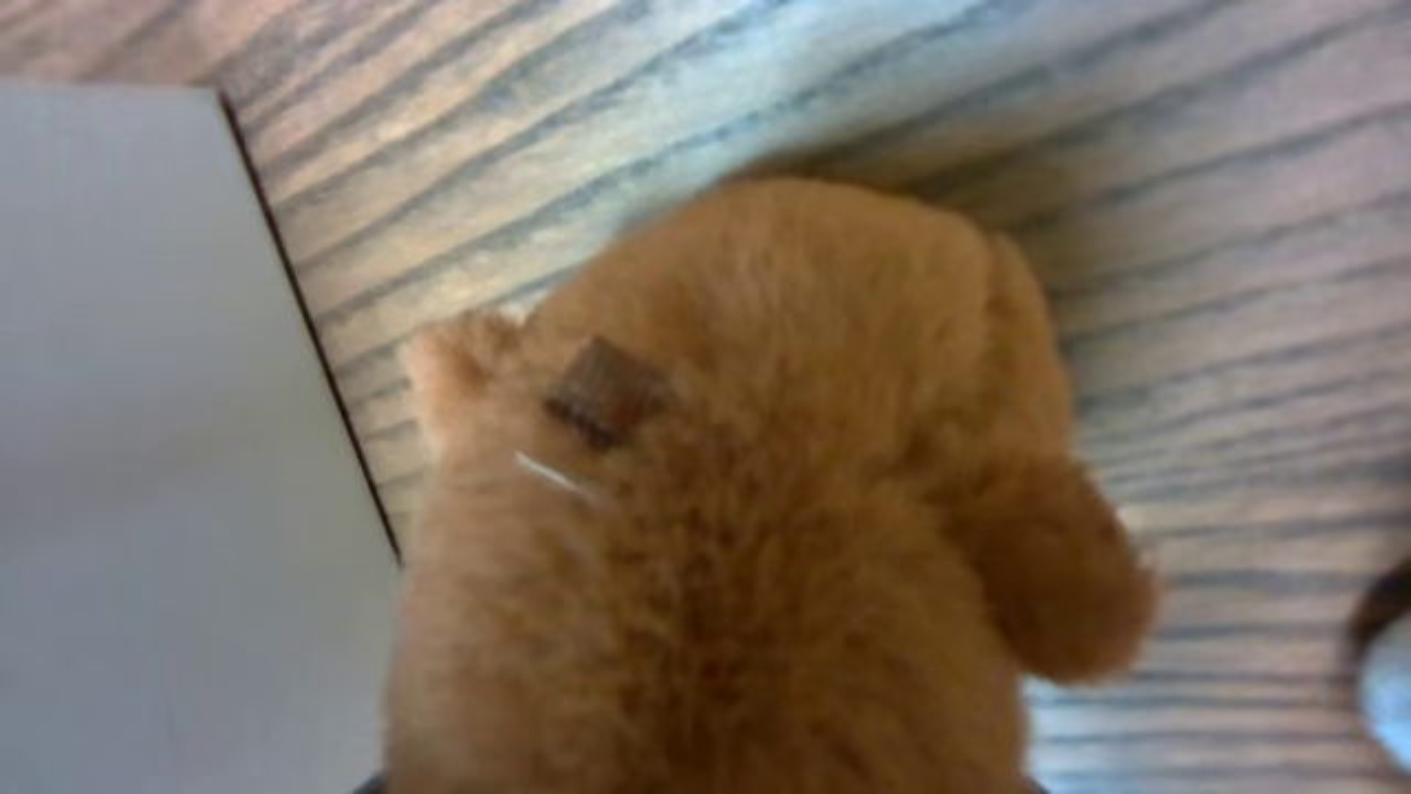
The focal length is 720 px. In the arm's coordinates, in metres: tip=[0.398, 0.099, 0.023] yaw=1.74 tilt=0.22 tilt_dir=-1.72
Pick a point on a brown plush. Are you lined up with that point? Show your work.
Brown plush: at (737, 605)
Spot straight below the gripper: (736, 535)
Error right in the picture ~ 0.009 m
Error up in the picture ~ 0.028 m (measured in the arm's xy plane; from this camera angle, the point appears below the landing spot)
Picture right, in the arm's axes = (cos(yaw), sin(yaw)) = (cos(1.74), sin(1.74)) = (-0.168, 0.986)
Picture up, in the arm's axes = (-sin(yaw), cos(yaw)) = (-0.986, -0.168)
Move = error right * picture right + error up * picture up = 0.009 * (-0.168, 0.986) + 0.028 * (-0.986, -0.168) = (-0.029, 0.004) m
Target = tip + move = (0.398, 0.099) + (-0.029, 0.004) = (0.369, 0.103) m
Distance to move = sqrt((-0.029)**2 + 0.004**2) = 0.029 m
Lined up (within 0.02 m)? 0.029 >= 0.02, so no
